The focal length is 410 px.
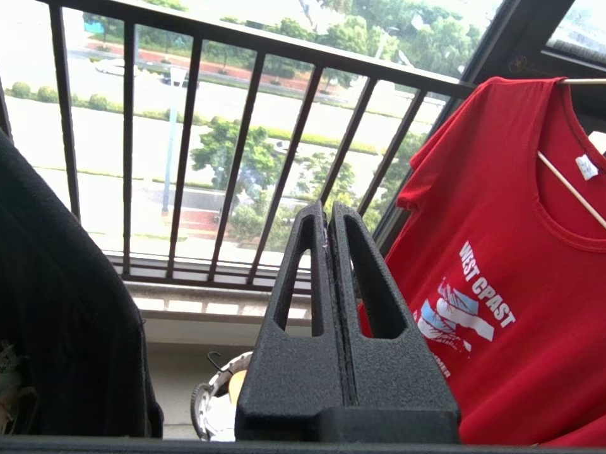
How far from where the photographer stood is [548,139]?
47.9cm

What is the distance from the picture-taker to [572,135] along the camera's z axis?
0.460 m

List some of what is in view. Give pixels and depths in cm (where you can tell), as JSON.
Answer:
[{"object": "small white neck tag", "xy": [587, 168], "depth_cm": 43.6}, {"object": "red T-shirt", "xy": [517, 265]}]

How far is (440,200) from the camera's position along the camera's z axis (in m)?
0.580

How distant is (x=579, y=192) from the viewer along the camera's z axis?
0.441 meters

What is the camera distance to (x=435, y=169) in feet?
1.892
